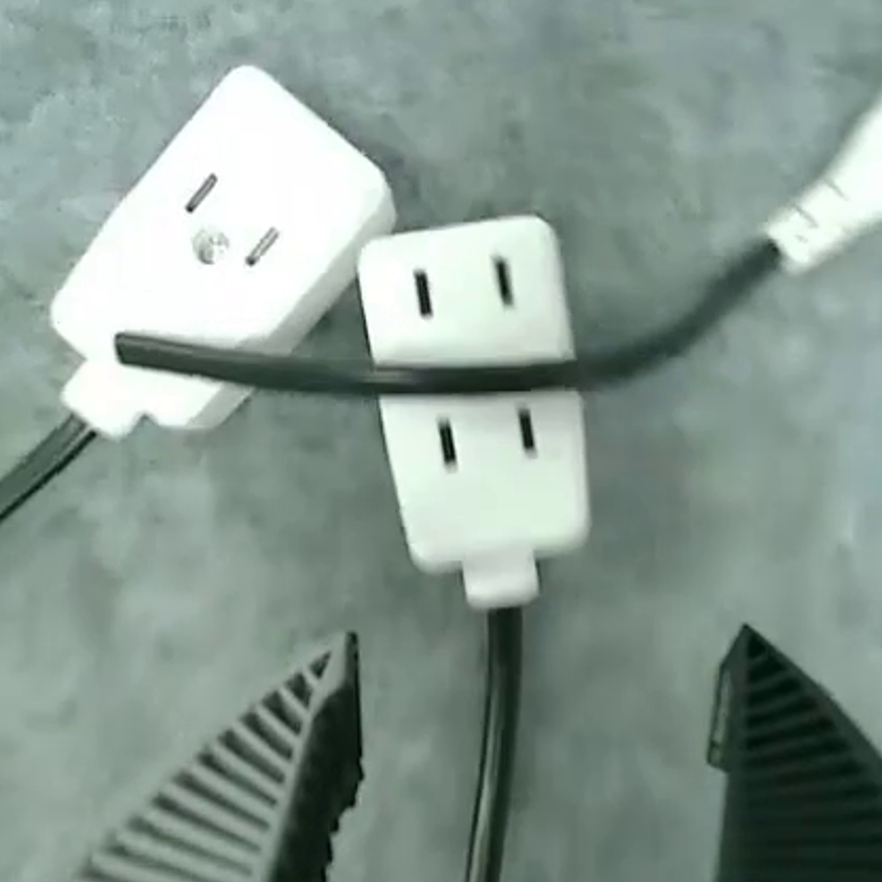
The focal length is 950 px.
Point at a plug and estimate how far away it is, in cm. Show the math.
Position in the image: (231, 248)
Edge pixels: (86, 420), (331, 128)
Apparent size = sqrt((331 - 86)**2 + (420 - 128)**2) = 381 px
Physical size ~ 5.7 cm
Distance = focal length * physical size / apparent size = 950 * 5.7 / 381 = 14.2 cm
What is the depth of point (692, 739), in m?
0.160
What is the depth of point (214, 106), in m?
0.141
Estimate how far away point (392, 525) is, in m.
0.159
